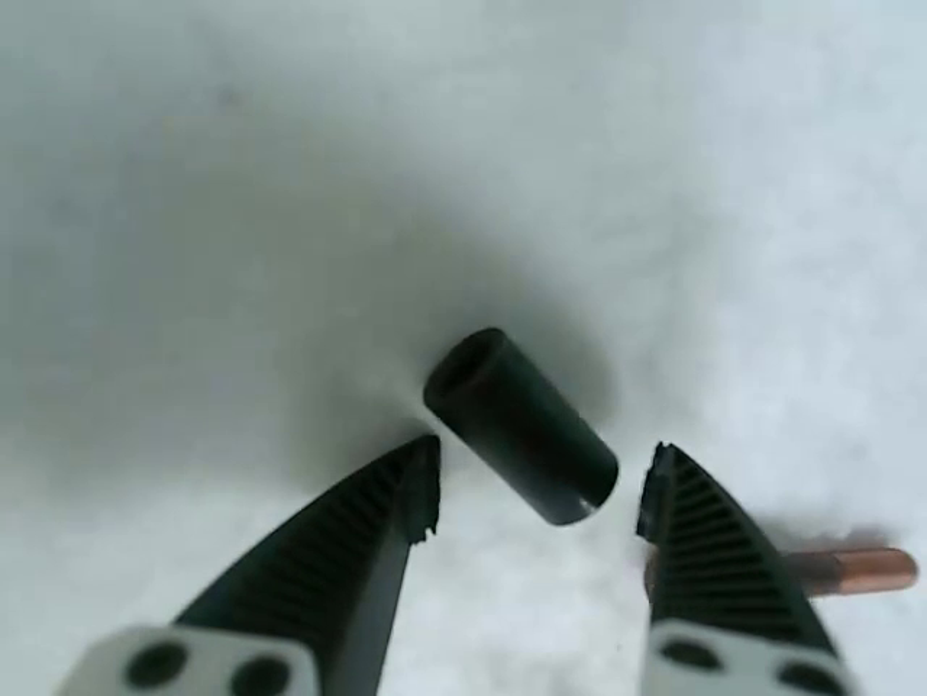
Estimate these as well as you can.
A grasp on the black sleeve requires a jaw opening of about 2.0 cm.
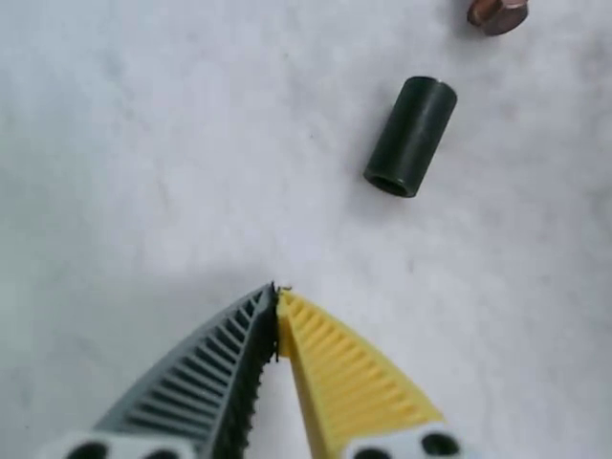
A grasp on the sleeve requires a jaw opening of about 1.7 cm.
